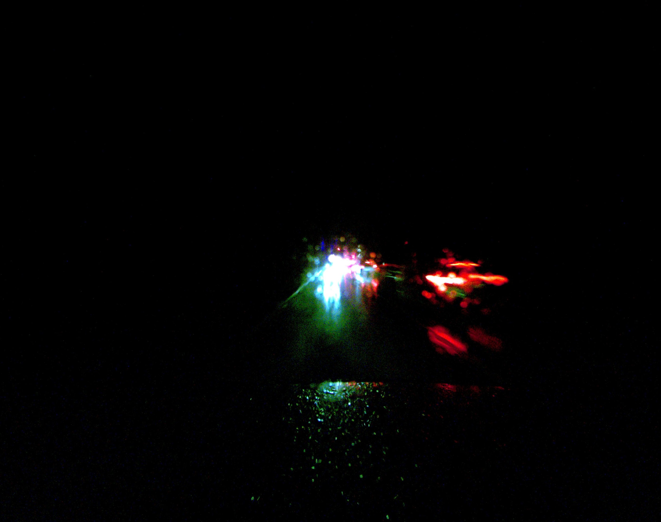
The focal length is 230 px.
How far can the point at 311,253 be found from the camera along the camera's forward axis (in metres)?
55.8

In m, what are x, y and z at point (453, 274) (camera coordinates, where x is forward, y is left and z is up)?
(6.04, -3.16, -0.28)

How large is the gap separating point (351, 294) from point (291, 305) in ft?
10.2

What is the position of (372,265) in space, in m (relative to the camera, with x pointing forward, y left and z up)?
(22.64, -3.97, -0.18)

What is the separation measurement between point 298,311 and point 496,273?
5633 millimetres

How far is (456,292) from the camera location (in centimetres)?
586

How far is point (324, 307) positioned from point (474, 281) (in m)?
4.50

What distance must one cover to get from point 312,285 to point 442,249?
47.0 metres

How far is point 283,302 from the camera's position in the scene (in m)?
9.01

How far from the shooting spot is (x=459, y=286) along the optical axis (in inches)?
239

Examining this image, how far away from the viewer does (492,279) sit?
5.79 metres

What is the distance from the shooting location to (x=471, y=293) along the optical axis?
588 cm

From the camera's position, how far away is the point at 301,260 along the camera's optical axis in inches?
1501

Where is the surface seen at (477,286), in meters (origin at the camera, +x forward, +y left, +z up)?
(5.67, -3.55, -0.56)

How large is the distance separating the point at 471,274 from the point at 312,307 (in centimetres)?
509

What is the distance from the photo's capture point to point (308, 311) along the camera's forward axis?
7.86 meters

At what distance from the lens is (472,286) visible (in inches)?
227
